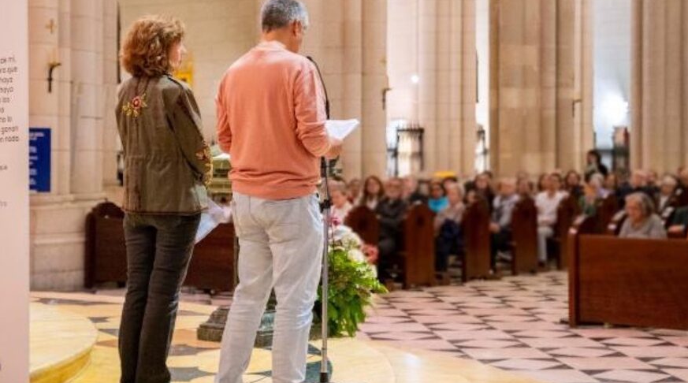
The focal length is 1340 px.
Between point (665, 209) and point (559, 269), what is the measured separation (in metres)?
1.79

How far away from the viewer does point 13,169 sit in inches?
204

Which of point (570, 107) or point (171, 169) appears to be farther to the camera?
point (570, 107)

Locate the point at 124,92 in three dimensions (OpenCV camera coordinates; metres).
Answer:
(-0.99, -0.45, 6.06)

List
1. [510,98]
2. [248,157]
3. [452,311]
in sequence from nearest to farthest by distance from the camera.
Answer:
[248,157]
[452,311]
[510,98]

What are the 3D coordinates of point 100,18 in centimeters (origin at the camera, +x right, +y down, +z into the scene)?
(-289, -205, 1592)

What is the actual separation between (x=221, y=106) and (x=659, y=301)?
22.8 feet

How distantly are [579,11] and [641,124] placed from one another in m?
9.62

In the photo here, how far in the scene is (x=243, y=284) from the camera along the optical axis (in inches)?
228

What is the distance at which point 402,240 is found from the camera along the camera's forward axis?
1587 centimetres

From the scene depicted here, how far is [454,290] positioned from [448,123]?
10.1 metres

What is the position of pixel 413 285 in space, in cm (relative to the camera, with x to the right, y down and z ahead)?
(83, 113, 1603)

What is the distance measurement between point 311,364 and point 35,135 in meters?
7.97

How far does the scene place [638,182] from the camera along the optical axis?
65.2ft

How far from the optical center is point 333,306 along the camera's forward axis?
8.87 metres

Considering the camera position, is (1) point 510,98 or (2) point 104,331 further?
(1) point 510,98

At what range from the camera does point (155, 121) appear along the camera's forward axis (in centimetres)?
595

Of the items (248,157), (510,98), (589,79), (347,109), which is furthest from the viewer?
(589,79)

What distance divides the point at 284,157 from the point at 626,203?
7879 mm

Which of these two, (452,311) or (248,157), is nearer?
(248,157)

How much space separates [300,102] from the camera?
5.66 meters

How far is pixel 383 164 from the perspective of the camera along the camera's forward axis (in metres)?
19.2

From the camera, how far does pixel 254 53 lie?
5.81 m
